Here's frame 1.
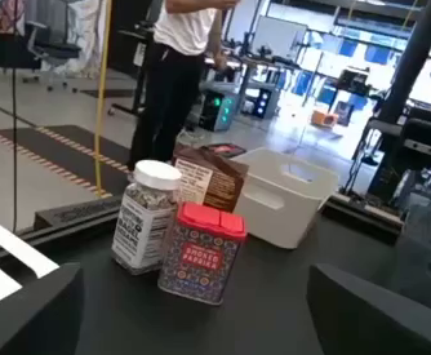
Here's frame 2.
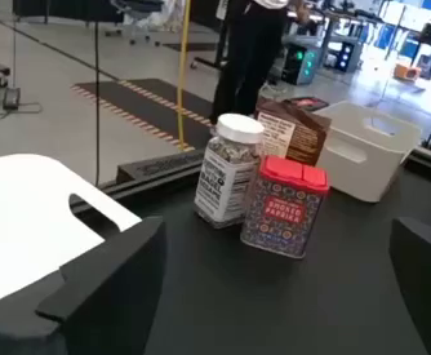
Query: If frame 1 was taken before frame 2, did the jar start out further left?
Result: yes
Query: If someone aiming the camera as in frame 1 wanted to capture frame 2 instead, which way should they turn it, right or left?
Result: left
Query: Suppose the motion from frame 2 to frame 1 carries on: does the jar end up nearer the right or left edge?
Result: left
